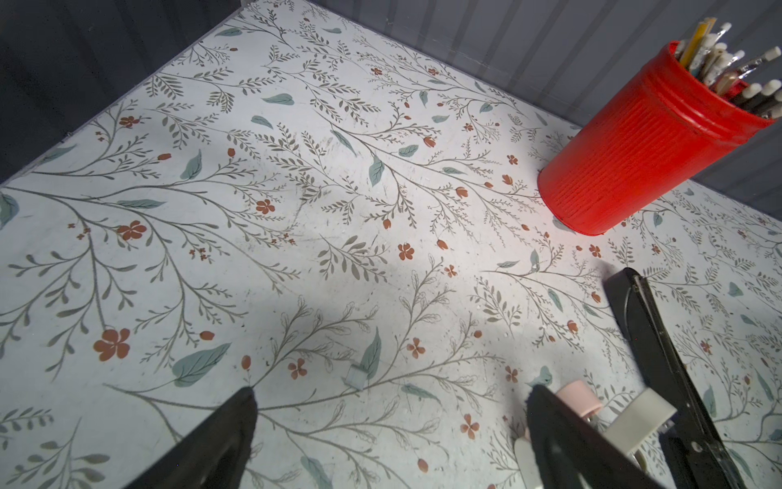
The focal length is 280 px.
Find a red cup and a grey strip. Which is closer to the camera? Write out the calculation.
Red cup: pixel (666, 128), depth ≈ 23.0 cm
Grey strip: pixel (617, 56), depth ≈ 40.9 cm
Comparison: 23.0 < 40.9
Answer: red cup
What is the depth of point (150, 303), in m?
0.182
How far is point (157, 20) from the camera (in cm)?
31.4
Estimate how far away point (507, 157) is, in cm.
36.1
